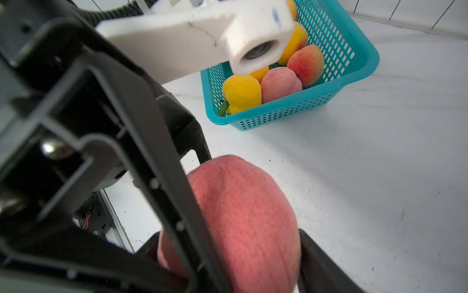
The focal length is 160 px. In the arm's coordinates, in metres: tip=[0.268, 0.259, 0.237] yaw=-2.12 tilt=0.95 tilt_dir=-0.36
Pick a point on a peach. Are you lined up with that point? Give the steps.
Peach: at (306, 62)
Spot straight below the gripper: (228, 240)
Offset right in the image ≈ 0.111 m
Offset up in the image ≈ 0.265 m
Image right, in the arm's axes = (cos(yaw), sin(yaw)) = (cos(-2.12), sin(-2.12)) = (-0.522, -0.853)
Image up, in the arm's axes = (-sin(yaw), cos(yaw)) = (0.853, -0.522)
Move = offset right × image right + offset up × image up = 0.111 × (-0.522, -0.853) + 0.265 × (0.853, -0.522) = (0.168, -0.233) m
Target = tip + move = (0.268, 0.259) + (0.168, -0.233) = (0.436, 0.026) m
Length of the move = √(0.168² + (-0.233)²) = 0.287 m
Lined up (within 0.02 m)? 0.287 ≥ 0.02, so no
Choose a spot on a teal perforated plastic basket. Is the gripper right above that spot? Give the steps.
Teal perforated plastic basket: at (348, 50)
Spot straight below the gripper: (228, 240)
Offset right in the image ≈ 0.169 m
Offset up in the image ≈ 0.250 m
Image right, in the arm's axes = (cos(yaw), sin(yaw)) = (cos(-2.12), sin(-2.12)) = (-0.522, -0.853)
Image up, in the arm's axes = (-sin(yaw), cos(yaw)) = (0.853, -0.522)
Move = offset right × image right + offset up × image up = 0.169 × (-0.522, -0.853) + 0.250 × (0.853, -0.522) = (0.125, -0.275) m
Target = tip + move = (0.268, 0.259) + (0.125, -0.275) = (0.393, -0.016) m
Length of the move = √(0.125² + (-0.275)²) = 0.302 m
Lined up (within 0.02 m)? 0.302 ≥ 0.02, so no
